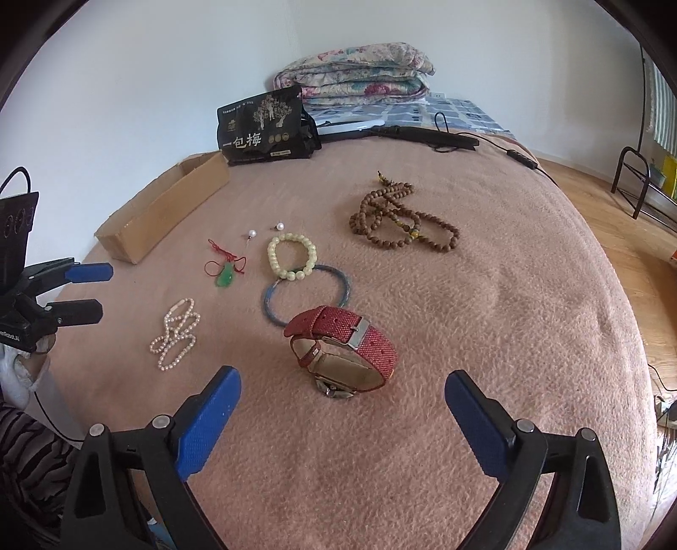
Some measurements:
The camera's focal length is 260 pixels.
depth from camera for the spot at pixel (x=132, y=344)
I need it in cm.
20.4 centimetres
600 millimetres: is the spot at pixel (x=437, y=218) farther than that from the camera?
no
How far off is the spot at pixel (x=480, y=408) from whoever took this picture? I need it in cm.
7.6 centimetres
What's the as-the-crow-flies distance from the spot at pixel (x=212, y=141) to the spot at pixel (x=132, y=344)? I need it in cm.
89.0 centimetres
